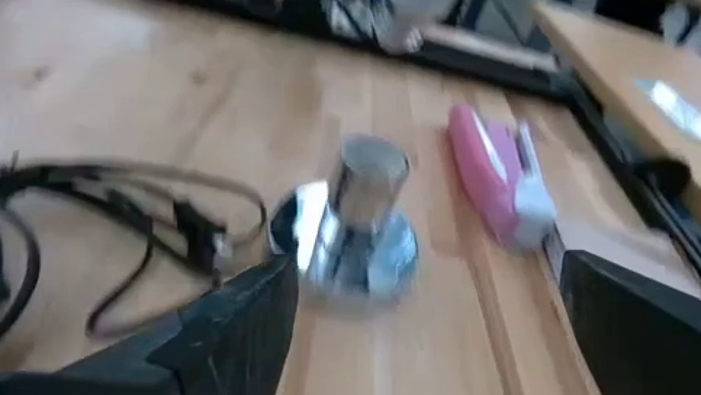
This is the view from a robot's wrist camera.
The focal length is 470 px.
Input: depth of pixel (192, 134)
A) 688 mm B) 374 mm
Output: B
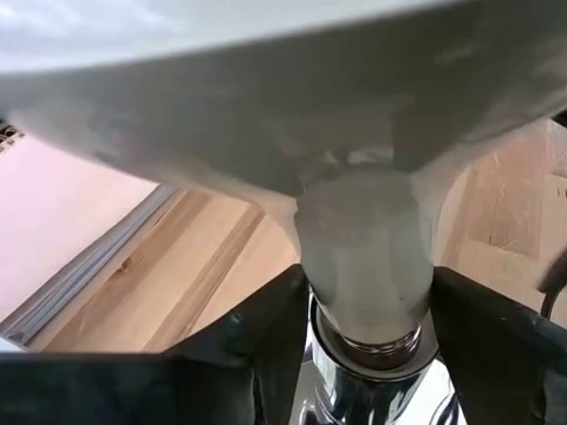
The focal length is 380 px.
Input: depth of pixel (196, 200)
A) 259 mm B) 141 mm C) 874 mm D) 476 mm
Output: A
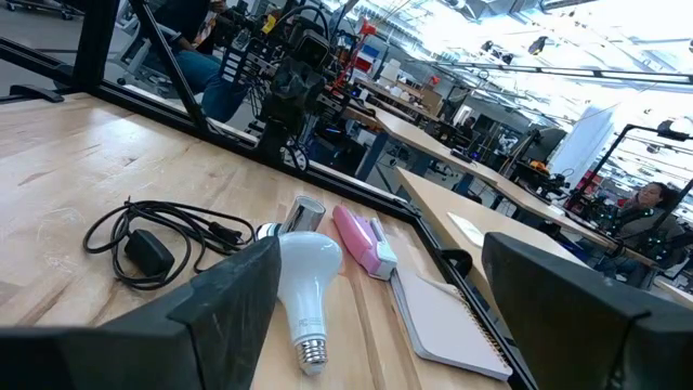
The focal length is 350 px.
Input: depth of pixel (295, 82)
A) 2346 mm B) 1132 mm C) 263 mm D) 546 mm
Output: D
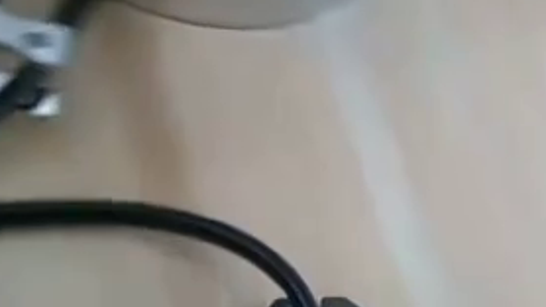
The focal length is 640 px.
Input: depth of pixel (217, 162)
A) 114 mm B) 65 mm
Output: A
